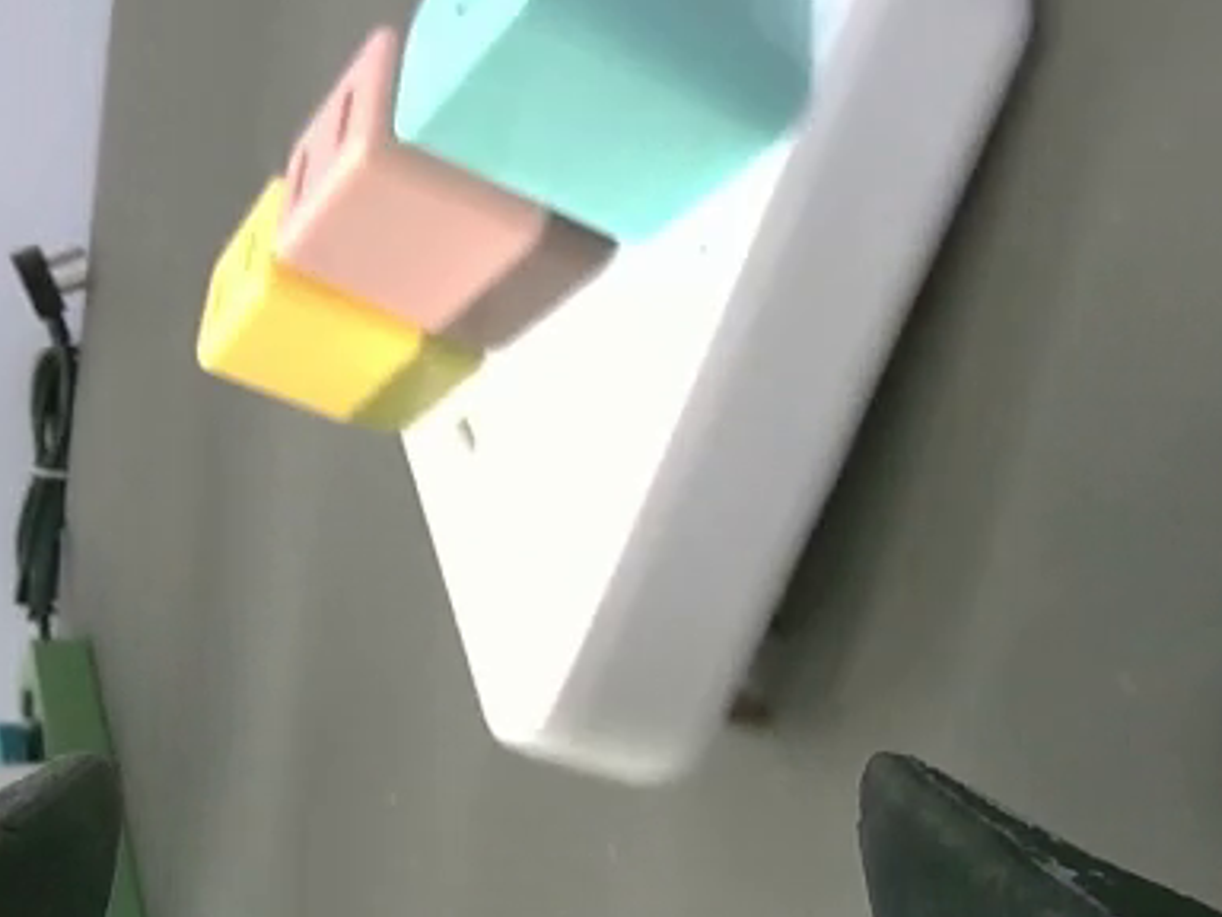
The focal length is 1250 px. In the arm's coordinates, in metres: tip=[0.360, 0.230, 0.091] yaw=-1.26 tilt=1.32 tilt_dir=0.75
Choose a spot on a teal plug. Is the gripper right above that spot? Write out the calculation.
Teal plug: pixel (606, 58)
Spot straight below the gripper: (920, 799)
Gap right in the picture ≈ 0.016 m, after correcting for the viewing angle (in raw pixels, the point is left of the landing spot)
Gap up in the picture ≈ 0.089 m
Picture right, in the arm's axes = (cos(yaw), sin(yaw)) = (cos(-1.26), sin(-1.26)) = (0.306, -0.952)
Picture up, in the arm's axes = (-sin(yaw), cos(yaw)) = (0.952, 0.306)
Move = gap right × picture right + gap up × picture up = 0.016 × (0.306, -0.952) + 0.089 × (0.952, 0.306) = (0.090, 0.012) m
Goal = tip + move = (0.360, 0.230) + (0.090, 0.012) = (0.450, 0.242) m
Distance to move = √(0.090² + 0.012²) = 0.091 m
Lined up (within 0.02 m)? 0.091 ≥ 0.02, so no
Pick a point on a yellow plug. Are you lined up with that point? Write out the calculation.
Yellow plug: pixel (287, 339)
Spot straight below the gripper: (920, 799)
Gap right in the picture ≈ -0.077 m
Gap up in the picture ≈ 0.085 m
Picture right, in the arm's axes = (cos(yaw), sin(yaw)) = (cos(-1.26), sin(-1.26)) = (0.306, -0.952)
Picture up, in the arm's axes = (-sin(yaw), cos(yaw)) = (0.952, 0.306)
Move = gap right × picture right + gap up × picture up = -0.077 × (0.306, -0.952) + 0.085 × (0.952, 0.306) = (0.057, 0.099) m
Goal = tip + move = (0.360, 0.230) + (0.057, 0.099) = (0.417, 0.329) m
Distance to move = √(0.057² + 0.099²) = 0.114 m
Lined up (within 0.02 m)? 0.114 ≥ 0.02, so no
